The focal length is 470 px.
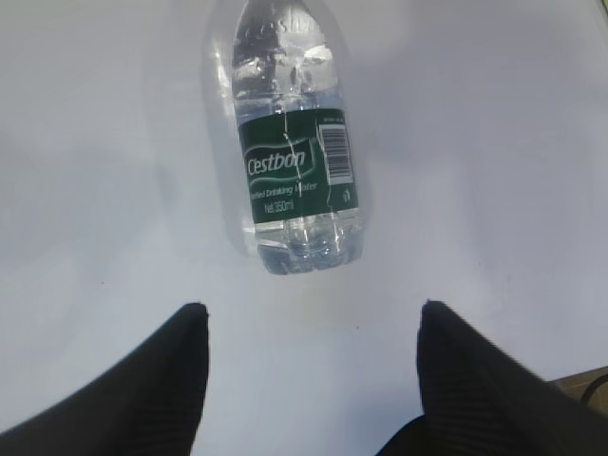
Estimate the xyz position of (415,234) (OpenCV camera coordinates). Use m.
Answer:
(0.071, 0.014, 0.298)

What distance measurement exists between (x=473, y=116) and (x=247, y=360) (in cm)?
21.0

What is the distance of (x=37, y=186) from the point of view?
27.5 cm

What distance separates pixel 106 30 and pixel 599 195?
32.7 cm

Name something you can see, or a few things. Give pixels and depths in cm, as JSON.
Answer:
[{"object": "bottle", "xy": [297, 142], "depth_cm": 23.3}]

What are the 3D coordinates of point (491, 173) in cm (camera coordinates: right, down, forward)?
(12.1, -2.5, 30.3)

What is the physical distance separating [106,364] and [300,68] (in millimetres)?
204

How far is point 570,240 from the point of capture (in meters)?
0.309

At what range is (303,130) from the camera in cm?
23.4

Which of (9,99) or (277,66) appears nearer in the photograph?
(277,66)

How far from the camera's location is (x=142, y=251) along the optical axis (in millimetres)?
281

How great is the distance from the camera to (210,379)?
28.6cm

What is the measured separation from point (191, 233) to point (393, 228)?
126 mm

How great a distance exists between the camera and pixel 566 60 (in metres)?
0.308

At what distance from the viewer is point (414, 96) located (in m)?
0.298

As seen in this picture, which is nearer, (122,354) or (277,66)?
(277,66)

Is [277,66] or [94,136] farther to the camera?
[94,136]

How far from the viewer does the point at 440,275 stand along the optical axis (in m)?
0.300
